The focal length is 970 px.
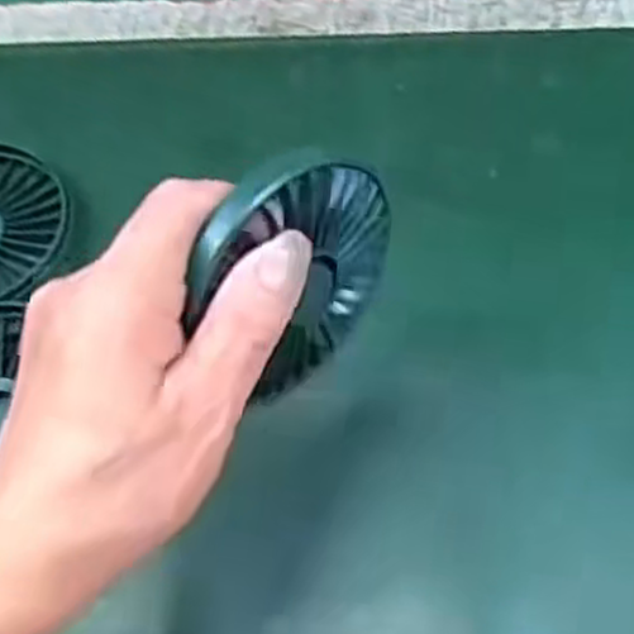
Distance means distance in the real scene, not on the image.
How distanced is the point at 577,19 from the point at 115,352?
0.31 metres

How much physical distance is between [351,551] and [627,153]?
0.692ft

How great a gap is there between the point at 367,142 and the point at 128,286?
19.7cm

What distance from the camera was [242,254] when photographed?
28.4 cm

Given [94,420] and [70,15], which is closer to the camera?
[94,420]

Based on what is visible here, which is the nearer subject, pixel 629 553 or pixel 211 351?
pixel 211 351

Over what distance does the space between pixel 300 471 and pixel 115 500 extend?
0.12 metres

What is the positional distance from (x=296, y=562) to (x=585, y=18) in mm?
292

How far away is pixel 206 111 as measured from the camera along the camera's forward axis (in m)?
0.44

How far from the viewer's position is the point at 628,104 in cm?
43.1

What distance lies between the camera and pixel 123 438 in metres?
0.26

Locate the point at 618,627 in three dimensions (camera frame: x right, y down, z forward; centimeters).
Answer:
(10.5, 10.9, 32.3)

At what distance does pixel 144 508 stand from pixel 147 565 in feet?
0.33

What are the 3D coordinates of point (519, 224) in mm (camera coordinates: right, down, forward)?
(86, -39, 410)

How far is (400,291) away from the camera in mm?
401

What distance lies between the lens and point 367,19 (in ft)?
1.59

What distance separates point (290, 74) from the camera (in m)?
0.47

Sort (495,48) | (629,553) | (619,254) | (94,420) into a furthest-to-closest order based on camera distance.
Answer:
(495,48) → (619,254) → (629,553) → (94,420)

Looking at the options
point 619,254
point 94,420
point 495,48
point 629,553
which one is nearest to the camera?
point 94,420

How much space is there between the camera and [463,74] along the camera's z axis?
458 mm

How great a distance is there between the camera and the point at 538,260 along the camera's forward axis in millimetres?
400

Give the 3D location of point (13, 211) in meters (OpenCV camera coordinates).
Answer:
(-0.126, -0.043, 0.447)

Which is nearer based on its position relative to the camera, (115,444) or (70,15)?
(115,444)
